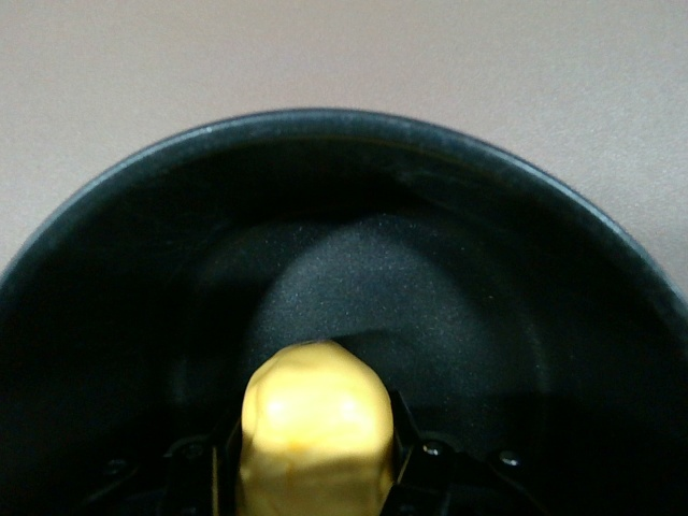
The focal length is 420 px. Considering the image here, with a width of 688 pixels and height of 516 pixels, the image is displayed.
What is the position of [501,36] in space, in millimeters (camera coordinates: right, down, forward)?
(59, -85, 156)

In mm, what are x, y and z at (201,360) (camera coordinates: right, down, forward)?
(-57, 40, 163)

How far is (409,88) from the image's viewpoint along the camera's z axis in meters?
0.160

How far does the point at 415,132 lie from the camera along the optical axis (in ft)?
0.242

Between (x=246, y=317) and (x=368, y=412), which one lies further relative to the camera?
(x=246, y=317)

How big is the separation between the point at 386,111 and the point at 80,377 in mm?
138

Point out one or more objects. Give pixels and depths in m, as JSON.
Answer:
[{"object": "potato", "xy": [314, 429], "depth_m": 0.122}]

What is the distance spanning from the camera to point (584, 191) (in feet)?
0.506

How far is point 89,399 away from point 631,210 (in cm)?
19.6

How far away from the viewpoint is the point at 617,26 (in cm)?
15.1

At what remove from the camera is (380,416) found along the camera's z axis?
0.124 m

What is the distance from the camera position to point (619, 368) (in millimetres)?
108

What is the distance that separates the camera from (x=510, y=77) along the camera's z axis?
0.157 m

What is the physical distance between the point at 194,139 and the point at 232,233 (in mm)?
74

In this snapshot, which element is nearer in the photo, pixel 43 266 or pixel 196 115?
pixel 43 266

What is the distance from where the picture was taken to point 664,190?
0.151 m

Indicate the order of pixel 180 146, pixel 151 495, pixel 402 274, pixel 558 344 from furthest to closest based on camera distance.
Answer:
pixel 402 274 > pixel 558 344 > pixel 151 495 > pixel 180 146

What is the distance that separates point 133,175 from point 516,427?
0.497 feet
